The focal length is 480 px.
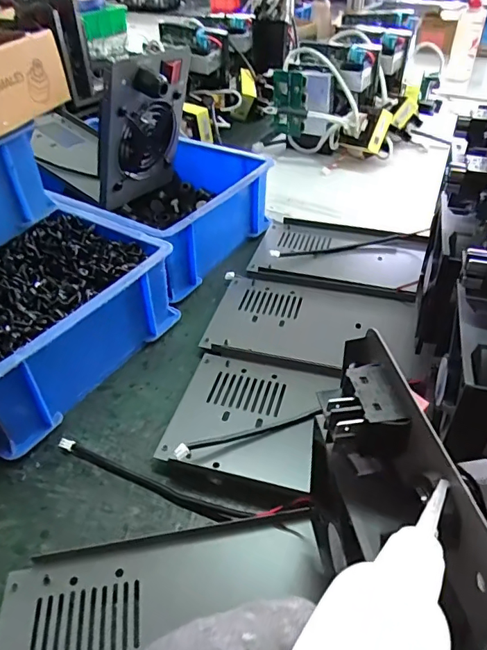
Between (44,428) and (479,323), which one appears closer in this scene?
(479,323)

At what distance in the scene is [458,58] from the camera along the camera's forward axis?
1.099 metres

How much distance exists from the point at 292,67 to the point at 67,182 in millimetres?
421

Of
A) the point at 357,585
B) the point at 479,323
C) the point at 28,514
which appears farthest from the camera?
the point at 28,514

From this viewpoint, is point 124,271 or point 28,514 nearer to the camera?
point 28,514

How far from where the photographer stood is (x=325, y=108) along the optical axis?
0.742 m

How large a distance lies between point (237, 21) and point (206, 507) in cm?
94.1

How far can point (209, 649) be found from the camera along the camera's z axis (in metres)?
0.092

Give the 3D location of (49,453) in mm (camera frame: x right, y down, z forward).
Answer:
(-145, 96, 357)

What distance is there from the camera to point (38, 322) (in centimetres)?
35.8

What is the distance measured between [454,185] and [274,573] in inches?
11.28

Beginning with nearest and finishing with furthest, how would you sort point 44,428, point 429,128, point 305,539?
1. point 305,539
2. point 44,428
3. point 429,128

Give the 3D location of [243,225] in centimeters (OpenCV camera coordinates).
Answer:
(0.0, -11.7, 56.3)

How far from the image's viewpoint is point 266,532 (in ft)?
0.964

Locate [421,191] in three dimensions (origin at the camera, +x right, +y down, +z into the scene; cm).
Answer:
(29.5, -22.2, 79.3)

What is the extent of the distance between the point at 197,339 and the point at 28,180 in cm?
20.7

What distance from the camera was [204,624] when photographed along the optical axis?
0.326 ft

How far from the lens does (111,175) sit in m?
0.519

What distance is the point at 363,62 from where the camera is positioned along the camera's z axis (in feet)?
2.374

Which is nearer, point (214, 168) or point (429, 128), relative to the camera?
point (214, 168)

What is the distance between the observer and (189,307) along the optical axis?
481mm

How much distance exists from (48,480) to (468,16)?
47.84 inches

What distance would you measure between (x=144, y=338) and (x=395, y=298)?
24.2 cm
